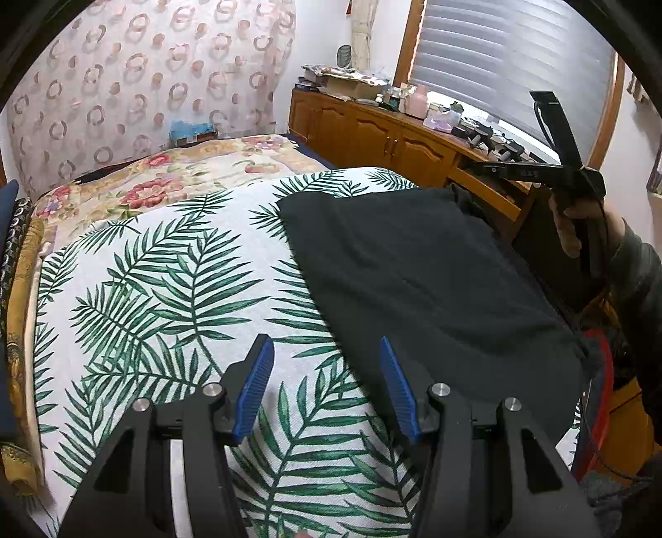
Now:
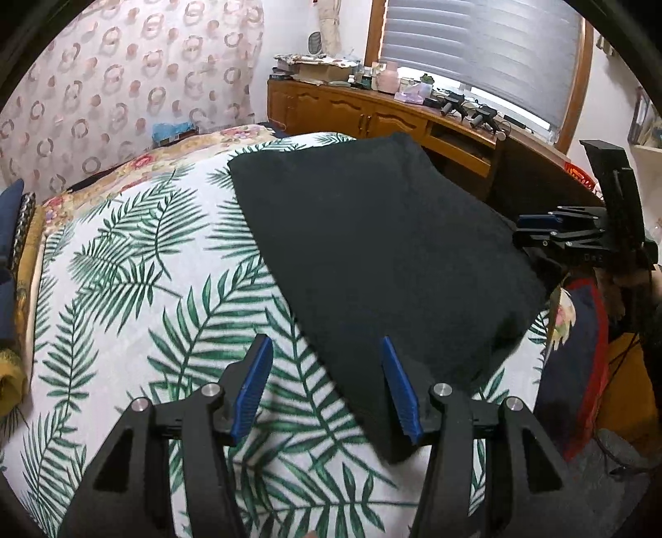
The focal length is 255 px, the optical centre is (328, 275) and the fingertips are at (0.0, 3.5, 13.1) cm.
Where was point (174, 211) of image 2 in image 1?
[213, 265]
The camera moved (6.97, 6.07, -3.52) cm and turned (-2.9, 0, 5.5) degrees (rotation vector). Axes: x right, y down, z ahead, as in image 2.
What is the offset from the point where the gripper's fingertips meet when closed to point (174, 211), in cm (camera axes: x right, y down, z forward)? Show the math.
In image 1: (213, 265)
Lens distortion: too large to triangulate
Estimated depth ≈ 23.5 cm
Right of the camera ≈ -16.7 cm
Down from the camera ≈ -7.0 cm
Offset = (right, down, depth) - fingertips = (-16.7, -7.0, 23.5) - (0.0, 3.5, 13.1) = (-16.7, -10.5, 10.4) cm
Between the fingers? no
